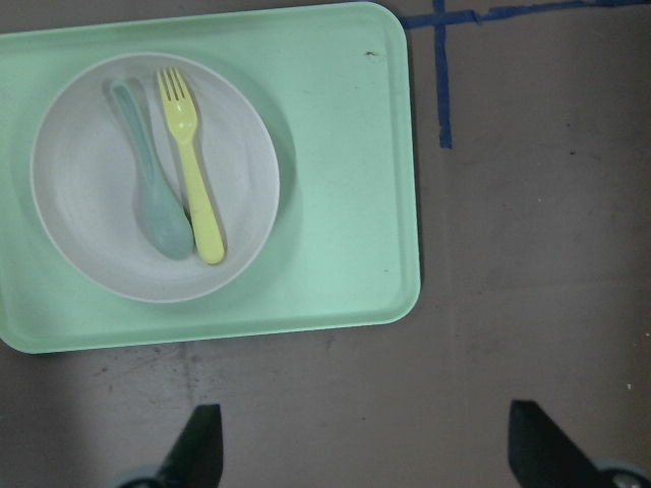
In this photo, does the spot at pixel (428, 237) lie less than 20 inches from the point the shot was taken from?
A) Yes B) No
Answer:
A
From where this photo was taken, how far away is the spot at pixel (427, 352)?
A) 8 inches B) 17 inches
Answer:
B
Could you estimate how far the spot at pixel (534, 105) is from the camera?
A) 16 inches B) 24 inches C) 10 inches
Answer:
A
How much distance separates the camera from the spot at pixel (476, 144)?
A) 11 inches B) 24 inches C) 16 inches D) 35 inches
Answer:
C
